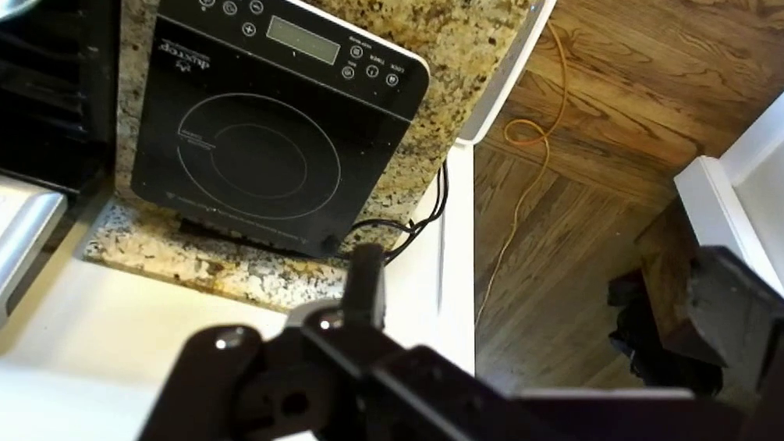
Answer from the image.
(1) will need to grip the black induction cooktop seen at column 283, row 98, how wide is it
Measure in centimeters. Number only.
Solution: 28.6
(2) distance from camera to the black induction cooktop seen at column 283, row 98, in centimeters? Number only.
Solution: 65.8
